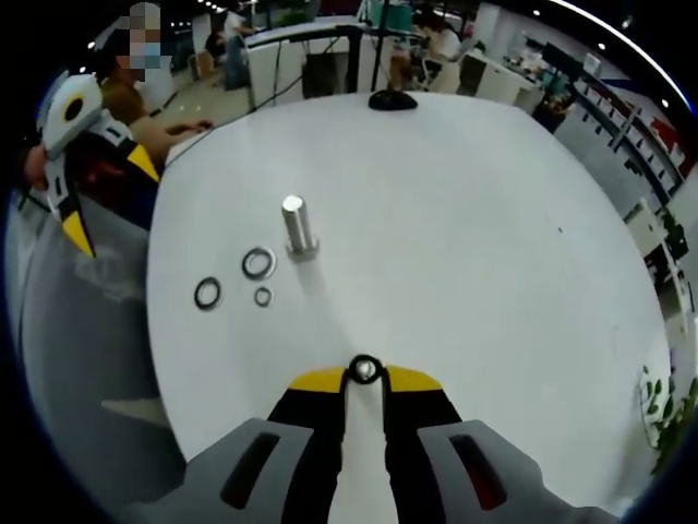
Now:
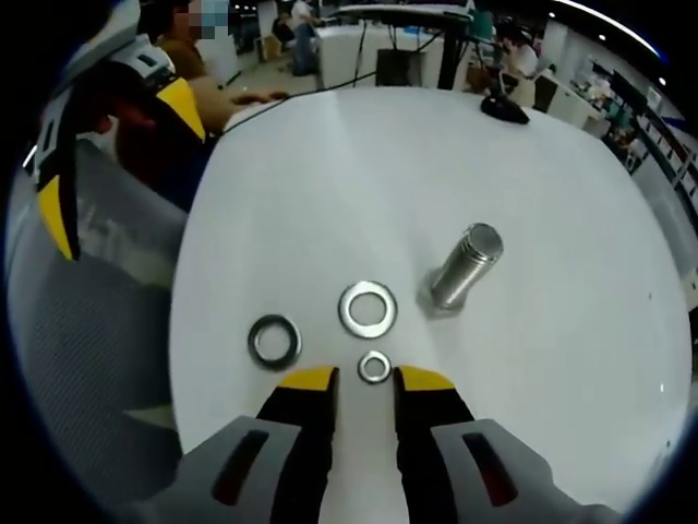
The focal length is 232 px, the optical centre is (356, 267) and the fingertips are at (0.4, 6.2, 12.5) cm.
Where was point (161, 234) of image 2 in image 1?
[132, 250]
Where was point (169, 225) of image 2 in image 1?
[136, 243]
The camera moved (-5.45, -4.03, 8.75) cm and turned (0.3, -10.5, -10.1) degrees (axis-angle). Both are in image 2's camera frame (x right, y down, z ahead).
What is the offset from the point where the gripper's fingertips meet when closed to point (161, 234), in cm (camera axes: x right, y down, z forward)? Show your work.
Match in image 1: (132, 250)
Lens distortion: too large to triangulate
Depth by eye ≈ 16.2 cm
Right of the camera ≈ -18.6 cm
Down from the camera ≈ -3.1 cm
Offset = (right, down, depth) − fingertips = (-18.6, -3.1, 16.2) − (0.4, 6.2, 12.5) = (-19.0, -9.3, 3.7) cm
Is that point where the fingertips would close? no
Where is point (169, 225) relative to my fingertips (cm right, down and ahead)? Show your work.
Match in image 1: (136, 243)
Lens distortion: too large to triangulate
Depth by eye ≈ 17.1 cm
Right of the camera ≈ -18.4 cm
Down from the camera ≈ -4.1 cm
Offset = (right, down, depth) − fingertips = (-18.4, -4.1, 17.1) − (0.4, 6.2, 12.5) = (-18.8, -10.3, 4.6) cm
Is that point where the fingertips would close? no
